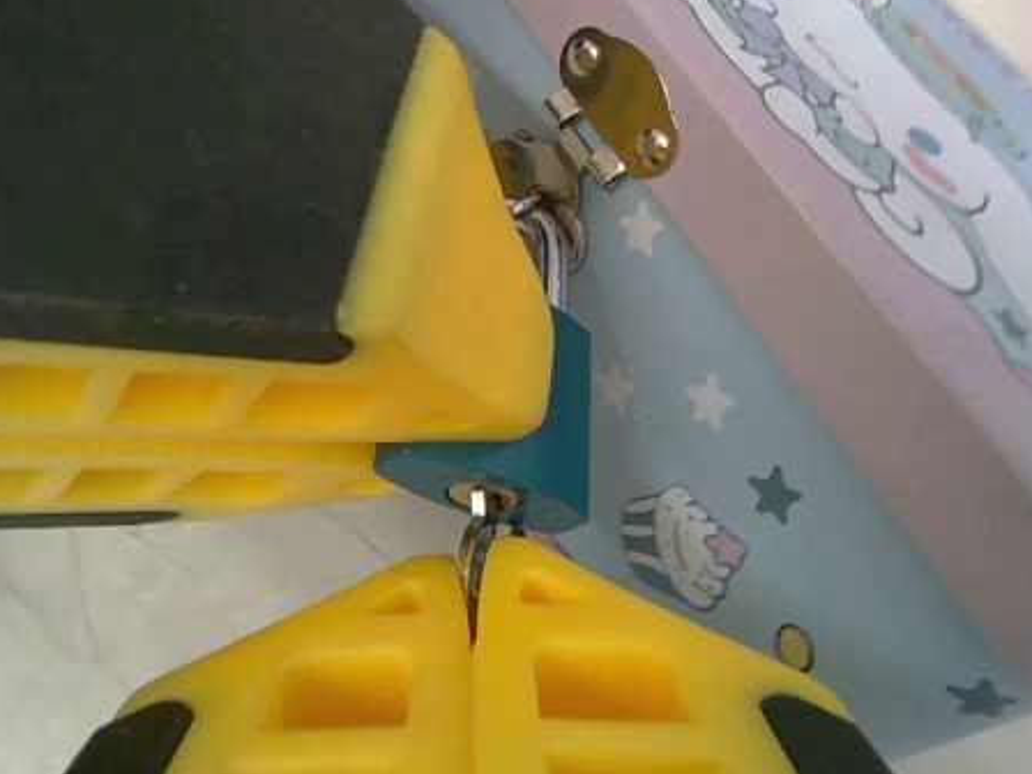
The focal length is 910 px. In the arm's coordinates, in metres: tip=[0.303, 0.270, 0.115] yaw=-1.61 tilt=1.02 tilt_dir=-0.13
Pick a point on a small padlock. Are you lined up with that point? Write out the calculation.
Small padlock: at (537, 477)
Going straight down, the gripper lands at: (394, 707)
Error right in the picture: about 0.007 m
Error up in the picture: about 0.011 m
Picture right, in the arm's axes = (cos(yaw), sin(yaw)) = (cos(-1.61), sin(-1.61)) = (-0.039, -0.999)
Picture up, in the arm's axes = (-sin(yaw), cos(yaw)) = (0.999, -0.039)
Move = error right * picture right + error up * picture up = 0.007 * (-0.039, -0.999) + 0.011 * (0.999, -0.039) = (0.011, -0.007) m
New position = tip + move = (0.303, 0.270) + (0.011, -0.007) = (0.314, 0.263) m
Distance to move = sqrt(0.011^2 + (-0.007)^2) = 0.013 m
Lined up (within 0.02 m)? 0.013 < 0.02, so yes
